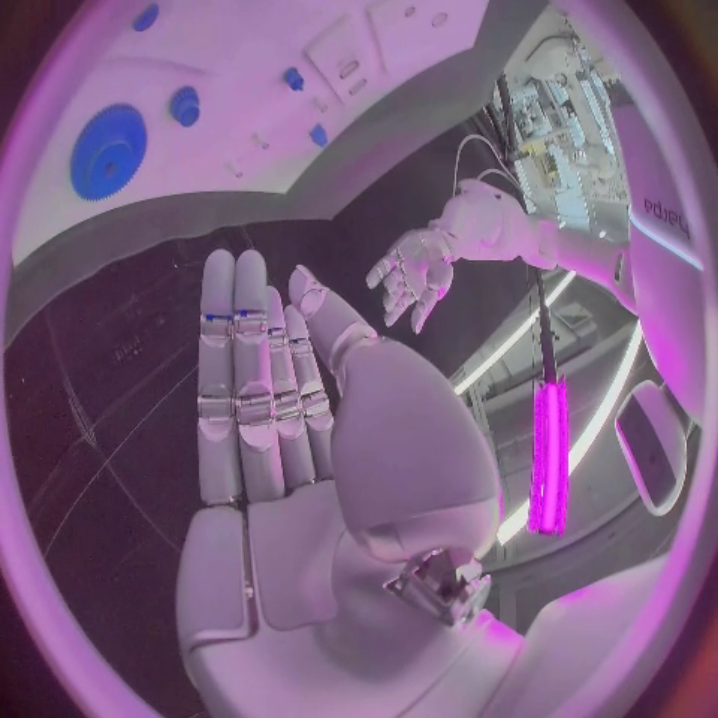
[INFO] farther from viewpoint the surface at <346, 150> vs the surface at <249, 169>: the surface at <346, 150>
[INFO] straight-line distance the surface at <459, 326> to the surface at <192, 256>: 144 centimetres
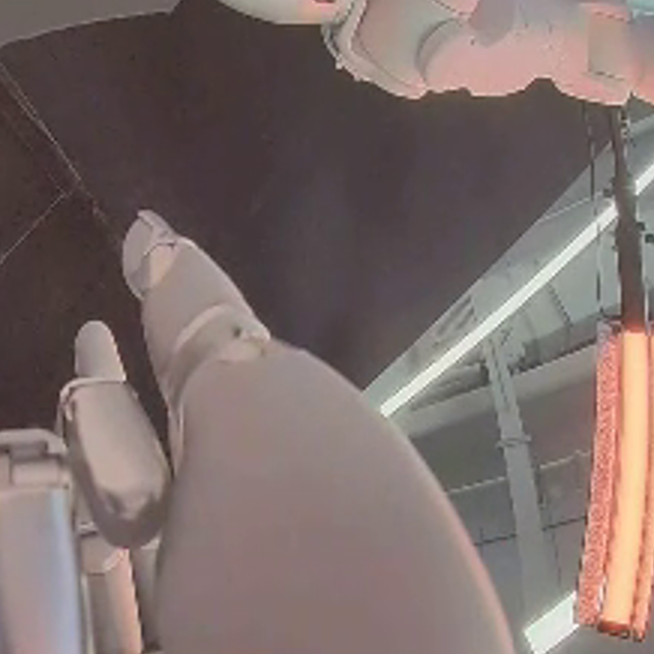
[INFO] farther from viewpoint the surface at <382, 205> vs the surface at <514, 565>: the surface at <514, 565>
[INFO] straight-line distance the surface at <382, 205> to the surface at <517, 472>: 188 centimetres
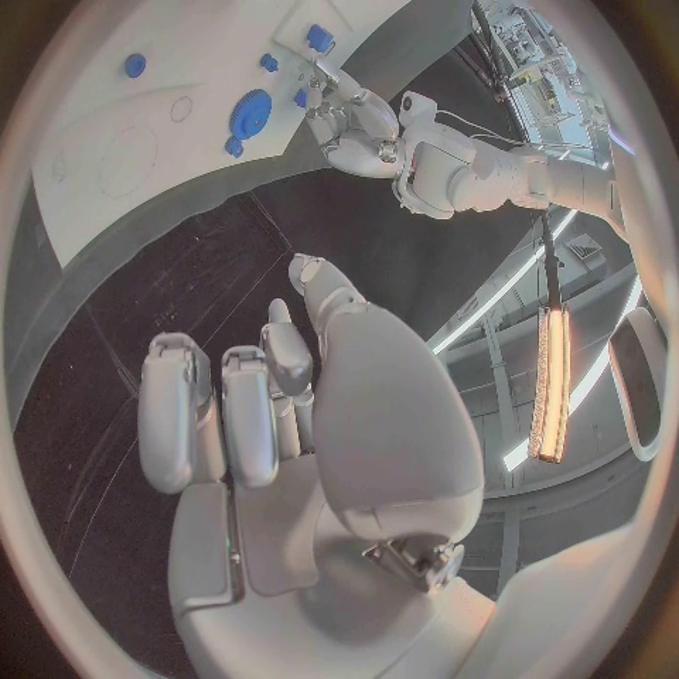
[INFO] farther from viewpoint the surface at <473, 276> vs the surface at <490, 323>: the surface at <490, 323>
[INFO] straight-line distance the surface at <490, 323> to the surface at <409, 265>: 233 centimetres
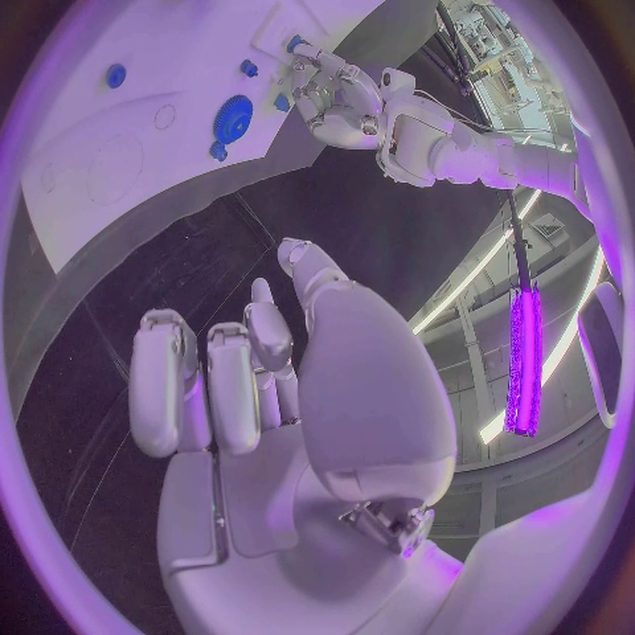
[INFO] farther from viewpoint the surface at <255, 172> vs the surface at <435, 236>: the surface at <435, 236>
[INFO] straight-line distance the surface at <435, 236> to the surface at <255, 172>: 115 centimetres
